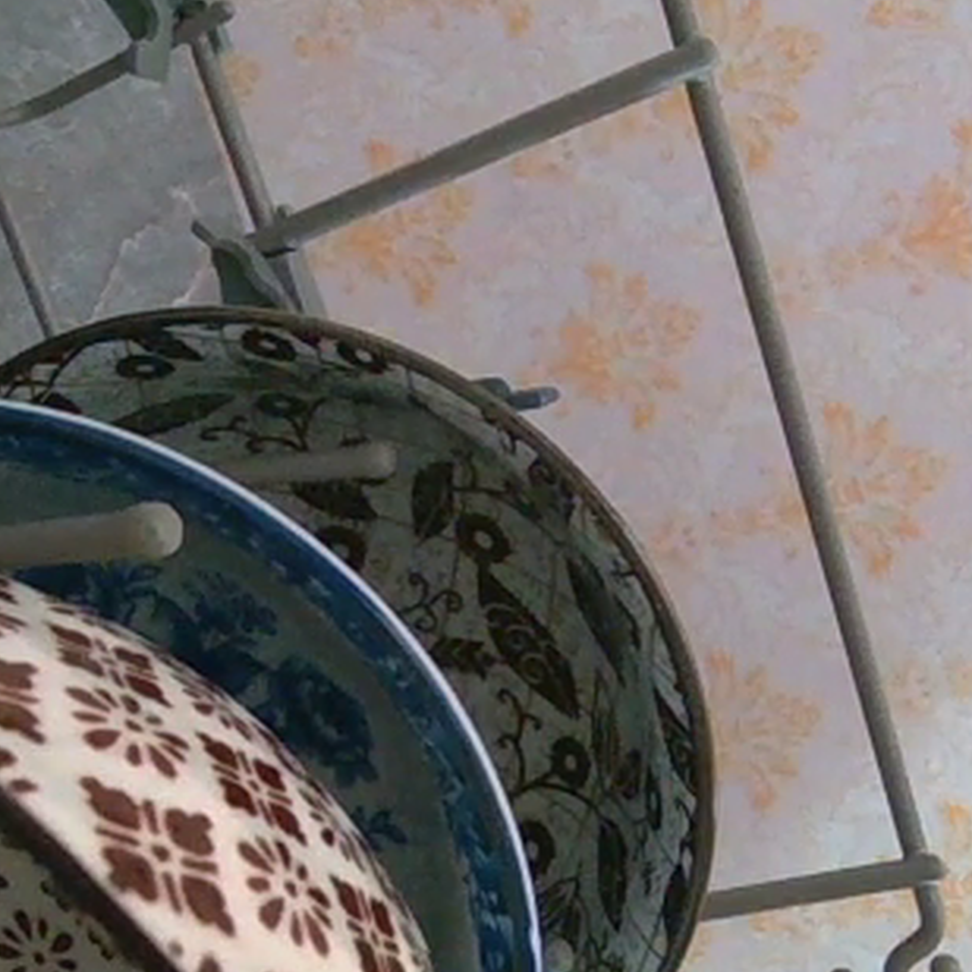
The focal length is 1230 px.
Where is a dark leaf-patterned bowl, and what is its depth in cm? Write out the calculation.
Location: (492, 545)
Edge pixels: (173, 311), (698, 905)
Size in the image = sqrt((698 - 173)**2 + (905 - 311)**2) = 793 px
Real size ~ 9.3 cm
Depth = focal length * real size / size in the image = 1230 * 9.3 / 793 = 14.4 cm
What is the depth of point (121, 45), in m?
0.359
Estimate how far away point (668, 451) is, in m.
0.431
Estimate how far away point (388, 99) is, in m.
0.439
